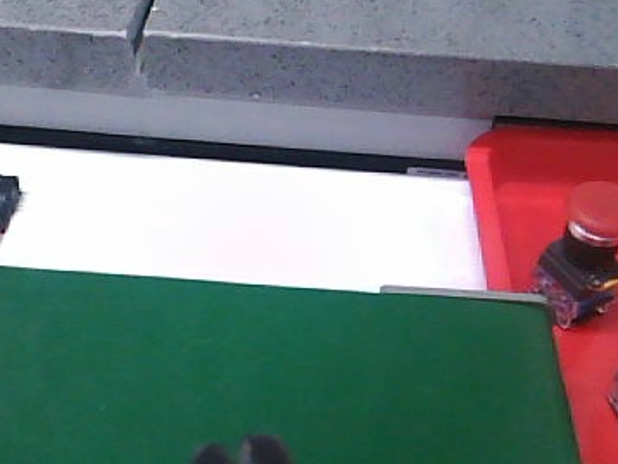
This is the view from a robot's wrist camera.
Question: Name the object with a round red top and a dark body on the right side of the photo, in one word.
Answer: Button

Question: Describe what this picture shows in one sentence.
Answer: A flat green surface fills the lower part of the view, with a bright white surface behind it, a red tray holding a red-topped electrical part on the right, and a speckled grey stone ledge along the top.

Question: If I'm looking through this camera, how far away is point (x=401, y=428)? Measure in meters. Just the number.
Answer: 0.345

